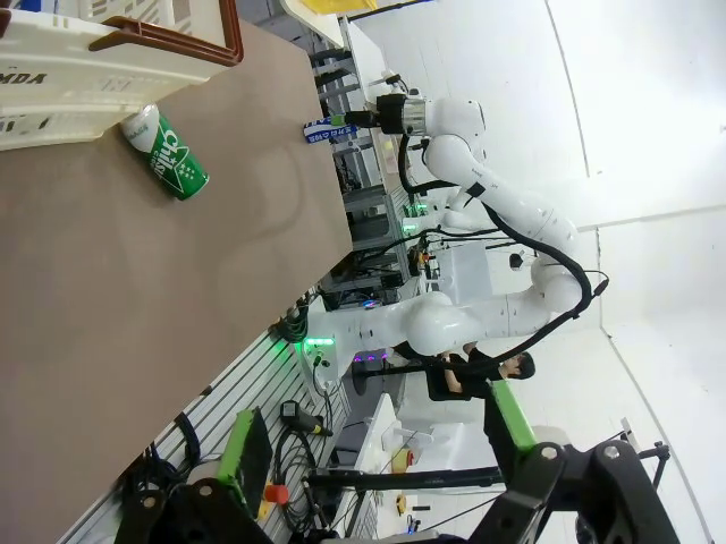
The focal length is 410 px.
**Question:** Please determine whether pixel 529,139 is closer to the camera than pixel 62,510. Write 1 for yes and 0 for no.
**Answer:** 0

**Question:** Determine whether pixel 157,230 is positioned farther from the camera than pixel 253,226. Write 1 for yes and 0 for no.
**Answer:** 0

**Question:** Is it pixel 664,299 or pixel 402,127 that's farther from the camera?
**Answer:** Pixel 664,299, it's more distant.

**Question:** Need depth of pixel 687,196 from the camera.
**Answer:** Around 3.11 m.

